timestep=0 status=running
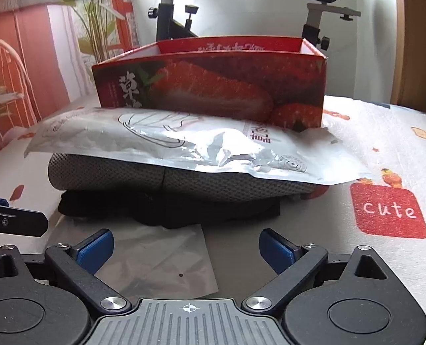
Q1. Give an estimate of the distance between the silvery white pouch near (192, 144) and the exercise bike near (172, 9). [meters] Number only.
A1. 0.965

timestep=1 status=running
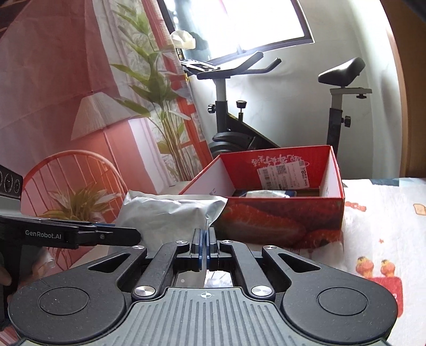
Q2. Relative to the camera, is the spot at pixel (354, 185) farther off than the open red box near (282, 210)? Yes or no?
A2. Yes.

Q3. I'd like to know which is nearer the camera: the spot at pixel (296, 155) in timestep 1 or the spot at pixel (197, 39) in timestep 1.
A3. spot at pixel (296, 155) in timestep 1

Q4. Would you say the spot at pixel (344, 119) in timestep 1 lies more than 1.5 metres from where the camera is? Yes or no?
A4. No.

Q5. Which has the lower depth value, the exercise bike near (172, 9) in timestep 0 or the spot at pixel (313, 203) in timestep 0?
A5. spot at pixel (313, 203) in timestep 0

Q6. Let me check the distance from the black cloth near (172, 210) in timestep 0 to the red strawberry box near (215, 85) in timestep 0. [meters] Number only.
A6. 0.155

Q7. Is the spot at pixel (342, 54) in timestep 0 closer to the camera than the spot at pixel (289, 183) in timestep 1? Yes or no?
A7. No.

